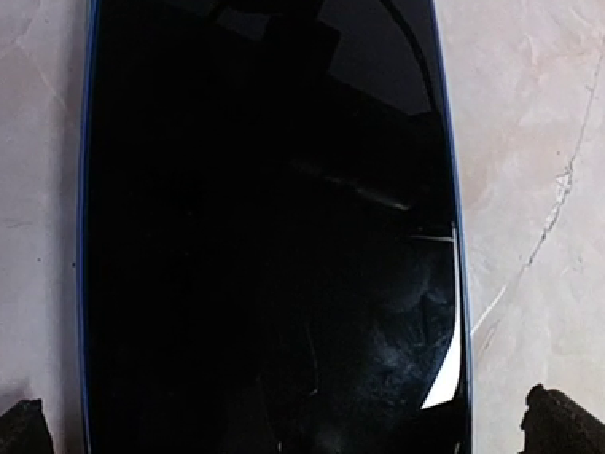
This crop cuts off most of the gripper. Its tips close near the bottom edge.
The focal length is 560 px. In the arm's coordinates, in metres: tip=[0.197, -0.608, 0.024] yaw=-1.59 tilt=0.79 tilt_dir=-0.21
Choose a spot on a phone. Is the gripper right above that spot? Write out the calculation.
Phone: at (274, 297)
Where the gripper would land: (287, 432)
Gap right in the image ≈ -0.001 m
Gap up in the image ≈ 0.025 m
Image right, in the arm's axes = (cos(yaw), sin(yaw)) = (cos(-1.59), sin(-1.59)) = (-0.019, -1.000)
Image up, in the arm's axes = (-sin(yaw), cos(yaw)) = (1.000, -0.019)
Move = gap right × image right + gap up × image up = -0.001 × (-0.019, -1.000) + 0.025 × (1.000, -0.019) = (0.025, 0.001) m
Goal = tip + move = (0.197, -0.608) + (0.025, 0.001) = (0.222, -0.607) m
Length of the move = √(0.025² + 0.001²) = 0.025 m
Lined up (within 0.02 m)? 0.025 ≥ 0.02, so no
